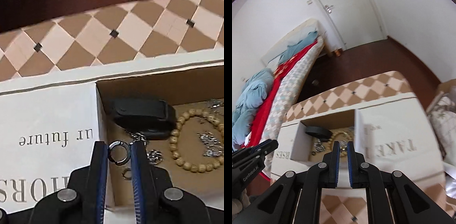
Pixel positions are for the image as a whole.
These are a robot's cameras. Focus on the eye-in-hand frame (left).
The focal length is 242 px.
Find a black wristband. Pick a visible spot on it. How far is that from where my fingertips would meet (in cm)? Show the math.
Where the fingertips would meet: pixel (117, 147), depth ~ 13.1 cm
Black wristband: pixel (141, 110), depth ~ 23.6 cm
Forward = object depth - fingertip depth = 23.6 - 13.1 = 10.5 cm
Right of the fingertips ~ 2.4 cm
Down from the fingertips ~ -0.9 cm
Total distance = sqrt(forward**2 + right**2 + down**2) = sqrt(10.5**2 + 2.4**2 + (-0.9)**2) = 10.8 cm
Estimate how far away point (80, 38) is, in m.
0.362
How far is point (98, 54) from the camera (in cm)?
34.3
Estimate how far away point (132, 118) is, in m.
0.240
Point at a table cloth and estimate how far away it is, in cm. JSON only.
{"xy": [20, 163], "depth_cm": 26.7}
